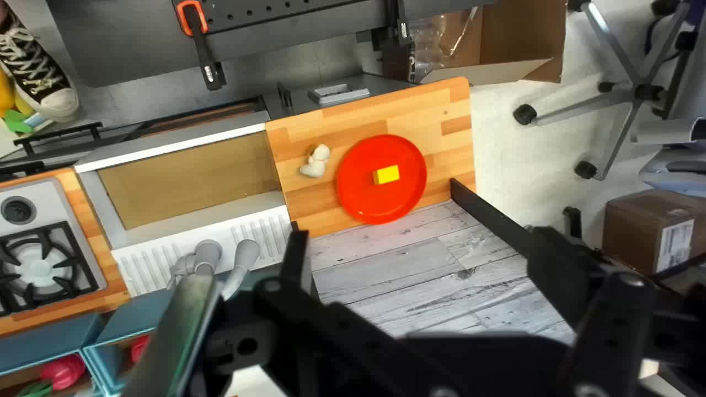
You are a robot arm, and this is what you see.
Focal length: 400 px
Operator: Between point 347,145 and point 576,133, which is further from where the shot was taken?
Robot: Point 576,133.
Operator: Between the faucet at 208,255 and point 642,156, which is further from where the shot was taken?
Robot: Point 642,156.
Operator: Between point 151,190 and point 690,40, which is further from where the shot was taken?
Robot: Point 690,40.
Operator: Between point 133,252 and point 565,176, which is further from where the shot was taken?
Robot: Point 565,176.
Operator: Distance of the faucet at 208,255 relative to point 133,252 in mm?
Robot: 142 millimetres.
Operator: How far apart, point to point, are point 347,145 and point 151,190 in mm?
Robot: 403 millimetres.
